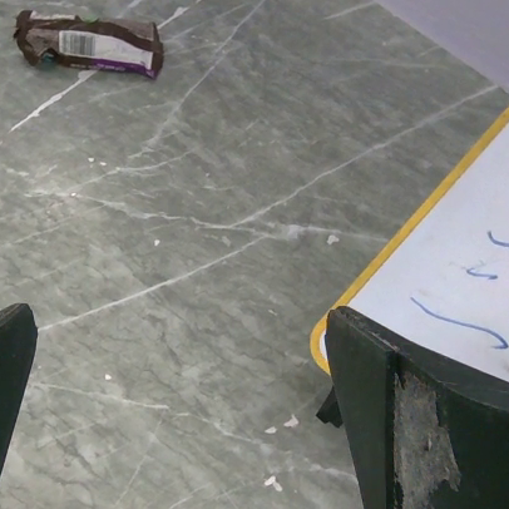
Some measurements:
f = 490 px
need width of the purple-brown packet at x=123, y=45 4.0 cm
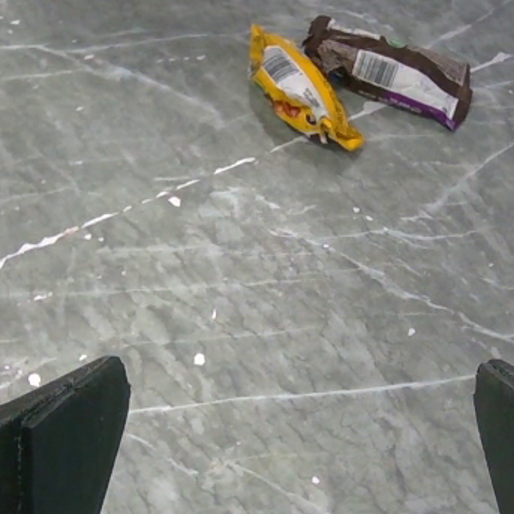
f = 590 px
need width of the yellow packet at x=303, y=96 4.0 cm
